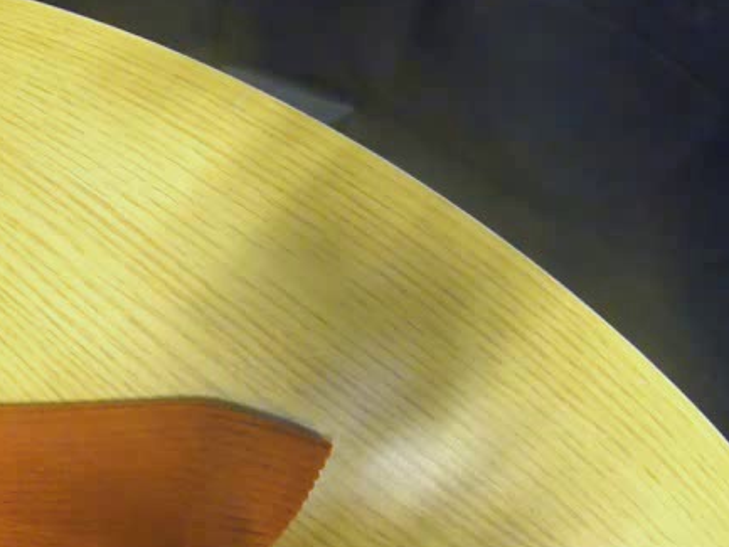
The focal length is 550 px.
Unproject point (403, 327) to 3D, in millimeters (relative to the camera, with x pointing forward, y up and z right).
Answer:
(141, -15, 10)

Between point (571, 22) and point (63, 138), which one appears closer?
point (63, 138)

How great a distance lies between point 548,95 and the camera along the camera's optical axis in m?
0.50

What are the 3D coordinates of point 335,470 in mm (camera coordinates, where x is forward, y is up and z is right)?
(130, -56, -6)

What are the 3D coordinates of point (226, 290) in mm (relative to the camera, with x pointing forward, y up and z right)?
(140, -5, -36)

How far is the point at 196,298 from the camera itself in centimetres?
13.9

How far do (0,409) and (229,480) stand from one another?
73mm

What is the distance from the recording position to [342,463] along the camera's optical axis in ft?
0.43

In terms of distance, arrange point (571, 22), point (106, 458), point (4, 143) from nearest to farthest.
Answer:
point (106, 458)
point (4, 143)
point (571, 22)

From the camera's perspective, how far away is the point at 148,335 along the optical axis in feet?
0.45

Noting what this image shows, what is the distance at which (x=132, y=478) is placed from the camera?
12.4 cm

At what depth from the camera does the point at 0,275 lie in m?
0.14

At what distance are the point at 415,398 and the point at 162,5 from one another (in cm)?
66.9

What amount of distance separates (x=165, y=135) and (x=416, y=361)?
103mm

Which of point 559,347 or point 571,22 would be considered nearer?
point 559,347

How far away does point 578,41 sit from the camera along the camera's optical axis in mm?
434

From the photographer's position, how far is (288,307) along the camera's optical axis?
0.14m

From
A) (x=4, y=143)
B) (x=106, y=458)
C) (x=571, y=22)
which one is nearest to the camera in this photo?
(x=106, y=458)

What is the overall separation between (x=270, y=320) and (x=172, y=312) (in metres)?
0.03

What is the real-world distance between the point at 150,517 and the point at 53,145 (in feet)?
0.44

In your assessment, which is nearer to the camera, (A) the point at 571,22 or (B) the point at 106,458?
(B) the point at 106,458

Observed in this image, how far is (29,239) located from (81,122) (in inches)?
1.88

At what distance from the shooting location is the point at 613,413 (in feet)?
0.46
